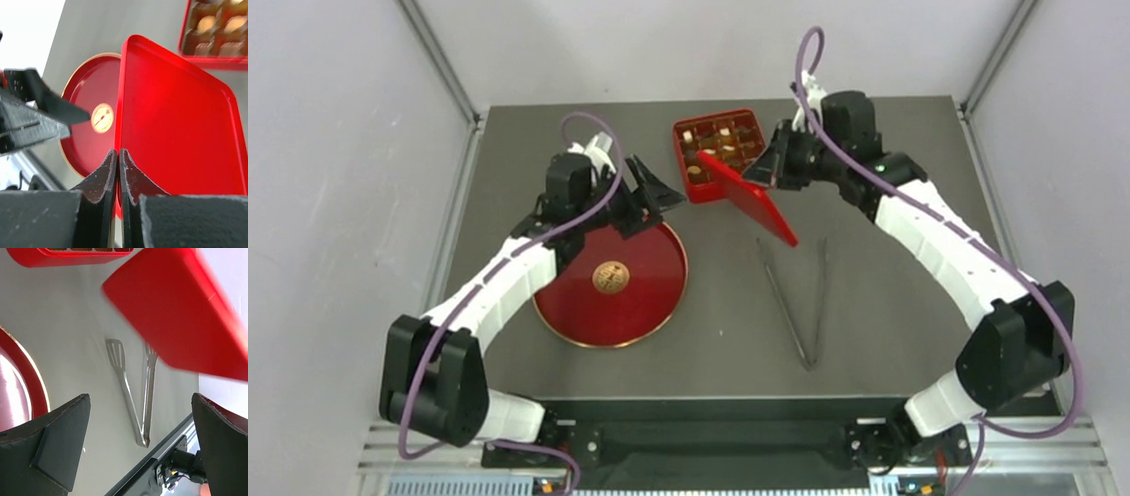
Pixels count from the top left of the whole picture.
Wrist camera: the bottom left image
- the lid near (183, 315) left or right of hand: right
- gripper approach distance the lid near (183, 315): 10.1 cm
